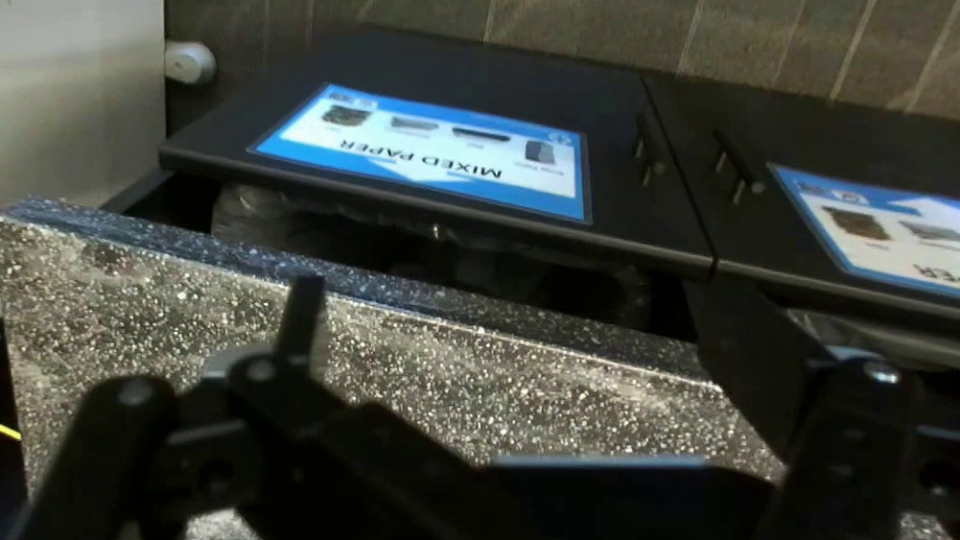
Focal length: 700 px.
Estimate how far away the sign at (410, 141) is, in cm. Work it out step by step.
Real size: about 29.0 cm
Endpoints: (289, 117), (587, 178)
Size in pixels = sqrt((587 - 289)^2 + (178 - 117)^2) = 304 px
Depth = focal length * real size / size in pixels = 700 * 29.0 / 304 = 66.8 cm
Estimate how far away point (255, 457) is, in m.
0.11
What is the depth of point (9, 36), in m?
0.87
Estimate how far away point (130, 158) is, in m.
1.21
